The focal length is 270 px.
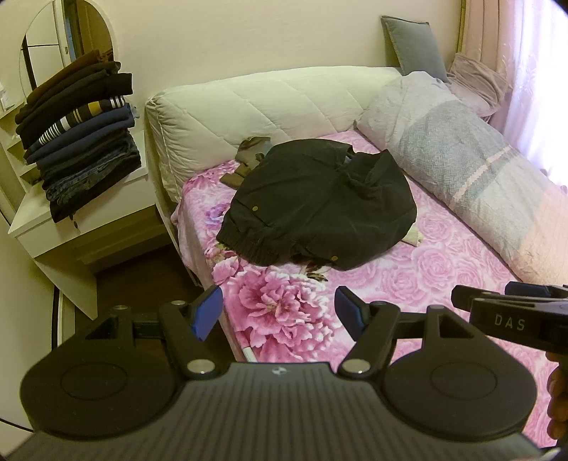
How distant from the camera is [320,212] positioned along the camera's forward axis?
628 millimetres

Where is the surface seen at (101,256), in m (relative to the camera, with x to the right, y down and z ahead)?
(-0.919, 0.161, 1.128)

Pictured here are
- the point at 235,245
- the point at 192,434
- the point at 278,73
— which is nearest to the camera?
the point at 192,434

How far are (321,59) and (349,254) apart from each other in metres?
0.992

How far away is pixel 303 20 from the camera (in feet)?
3.000

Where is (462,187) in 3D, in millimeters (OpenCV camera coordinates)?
(604, -124, 707)

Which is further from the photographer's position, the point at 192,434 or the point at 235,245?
the point at 235,245

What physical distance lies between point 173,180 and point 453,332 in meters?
1.073

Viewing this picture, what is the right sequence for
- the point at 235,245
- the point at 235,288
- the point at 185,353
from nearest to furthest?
1. the point at 185,353
2. the point at 235,288
3. the point at 235,245

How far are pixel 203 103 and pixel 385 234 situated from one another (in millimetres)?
742

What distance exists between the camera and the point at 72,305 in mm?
1061

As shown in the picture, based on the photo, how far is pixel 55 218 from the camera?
0.589 m

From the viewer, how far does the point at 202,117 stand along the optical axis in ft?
2.802

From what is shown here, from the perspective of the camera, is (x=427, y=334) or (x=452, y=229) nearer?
(x=427, y=334)

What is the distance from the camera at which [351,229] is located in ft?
1.972

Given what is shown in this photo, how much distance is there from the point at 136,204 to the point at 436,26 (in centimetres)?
205.4

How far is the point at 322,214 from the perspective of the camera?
0.626 meters

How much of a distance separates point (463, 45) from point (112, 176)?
7.671ft

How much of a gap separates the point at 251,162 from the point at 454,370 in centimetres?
90.0

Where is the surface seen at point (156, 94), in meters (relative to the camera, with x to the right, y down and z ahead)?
(-0.467, -0.496, 0.830)

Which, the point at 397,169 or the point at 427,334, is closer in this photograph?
the point at 427,334

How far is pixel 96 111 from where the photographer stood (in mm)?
524

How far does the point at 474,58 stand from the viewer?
1.216m
